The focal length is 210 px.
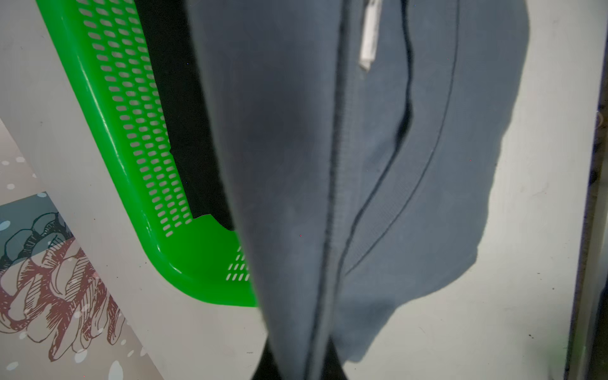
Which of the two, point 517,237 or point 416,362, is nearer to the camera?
point 517,237

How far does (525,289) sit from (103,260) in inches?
24.58

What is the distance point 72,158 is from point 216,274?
0.972 ft

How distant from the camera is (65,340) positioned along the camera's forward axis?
0.36 meters

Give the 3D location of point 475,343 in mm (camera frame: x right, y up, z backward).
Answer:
(236, -198, -286)

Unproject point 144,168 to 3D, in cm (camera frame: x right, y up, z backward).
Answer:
(-14.2, 1.5, -19.3)

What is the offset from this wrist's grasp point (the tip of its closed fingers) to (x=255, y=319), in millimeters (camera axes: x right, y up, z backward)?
(-76, -157, -258)

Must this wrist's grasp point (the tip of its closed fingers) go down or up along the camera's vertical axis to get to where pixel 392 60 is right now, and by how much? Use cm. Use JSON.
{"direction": "up", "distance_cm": 8.9}

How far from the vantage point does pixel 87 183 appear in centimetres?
32.4

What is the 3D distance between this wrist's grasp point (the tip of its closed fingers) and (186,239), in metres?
0.17

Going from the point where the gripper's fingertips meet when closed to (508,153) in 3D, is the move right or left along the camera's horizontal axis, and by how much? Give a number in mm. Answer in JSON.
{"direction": "right", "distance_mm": 201}

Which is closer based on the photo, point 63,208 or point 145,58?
point 145,58

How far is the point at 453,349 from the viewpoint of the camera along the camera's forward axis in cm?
29.7

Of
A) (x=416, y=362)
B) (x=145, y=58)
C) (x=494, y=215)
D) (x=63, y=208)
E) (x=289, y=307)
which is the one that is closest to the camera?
(x=289, y=307)

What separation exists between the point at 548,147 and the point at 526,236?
9.0 cm

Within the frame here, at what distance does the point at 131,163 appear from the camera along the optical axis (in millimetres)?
184

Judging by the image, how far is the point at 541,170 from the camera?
0.20 metres

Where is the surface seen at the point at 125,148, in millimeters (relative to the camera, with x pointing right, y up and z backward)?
(-149, 30, -181)

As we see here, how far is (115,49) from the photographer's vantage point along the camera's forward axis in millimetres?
177

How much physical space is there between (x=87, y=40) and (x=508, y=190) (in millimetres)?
393

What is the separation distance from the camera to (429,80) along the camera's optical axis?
80 millimetres

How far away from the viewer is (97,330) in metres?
0.41

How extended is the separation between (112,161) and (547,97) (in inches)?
14.90

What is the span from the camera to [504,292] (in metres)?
0.25

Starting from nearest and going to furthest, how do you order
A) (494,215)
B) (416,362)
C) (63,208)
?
(494,215) < (416,362) < (63,208)

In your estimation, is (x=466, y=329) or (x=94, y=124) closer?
(x=94, y=124)

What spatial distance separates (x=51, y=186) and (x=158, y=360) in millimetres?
379
